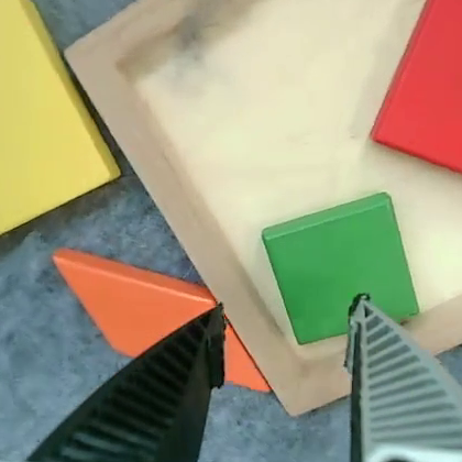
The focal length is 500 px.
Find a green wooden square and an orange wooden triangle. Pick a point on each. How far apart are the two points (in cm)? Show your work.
Green wooden square: at (339, 265), depth ≈ 13.6 cm
Orange wooden triangle: at (135, 304), depth ≈ 14.6 cm
Offset in the image plane ≈ 5.9 cm
Depth offset = 14.6 − 13.6 = 1.0 cm
Straight-line distance = √(offset in the image plane² + depth offset²) = √(5.9² + 1.0²) = 6.0 cm
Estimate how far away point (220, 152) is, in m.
0.14
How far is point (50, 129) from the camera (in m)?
0.13
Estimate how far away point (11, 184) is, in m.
0.14
